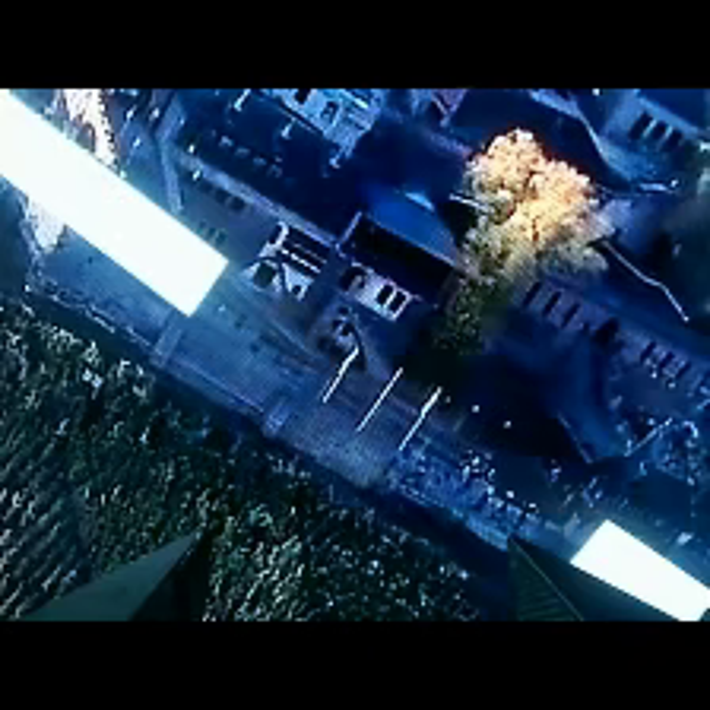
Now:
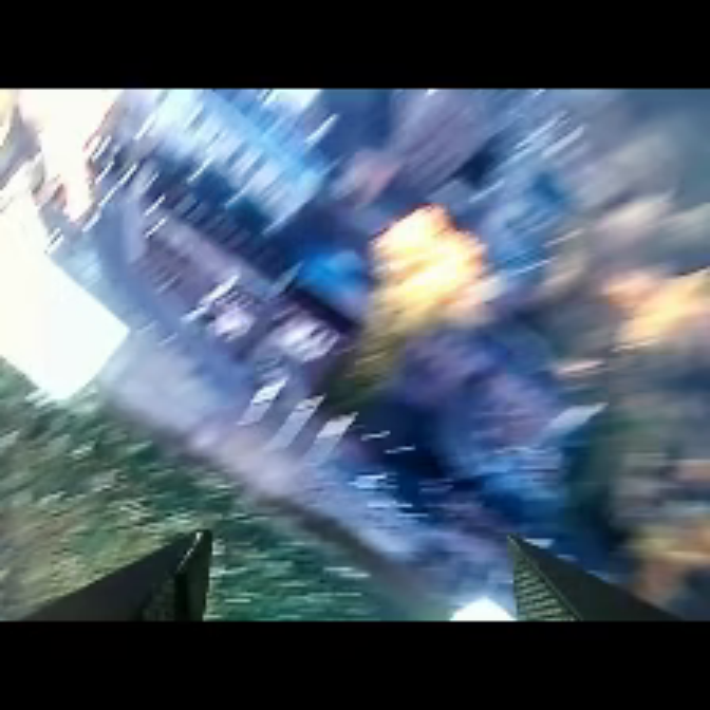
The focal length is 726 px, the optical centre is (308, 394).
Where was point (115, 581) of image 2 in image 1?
on the gripper
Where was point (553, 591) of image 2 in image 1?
on the gripper
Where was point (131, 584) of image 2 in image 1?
on the gripper
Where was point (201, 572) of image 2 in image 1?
on the gripper
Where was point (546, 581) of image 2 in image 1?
on the gripper
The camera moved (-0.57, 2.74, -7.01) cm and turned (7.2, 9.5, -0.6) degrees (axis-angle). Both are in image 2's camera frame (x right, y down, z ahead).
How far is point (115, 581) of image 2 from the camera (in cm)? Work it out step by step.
Same point in image 1: it moves with the camera, so can't triangulate
Depth by eye ≈ 15.4 cm
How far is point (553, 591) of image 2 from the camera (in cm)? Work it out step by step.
Same point in image 1: it moves with the camera, so can't triangulate
Depth by eye ≈ 15.9 cm
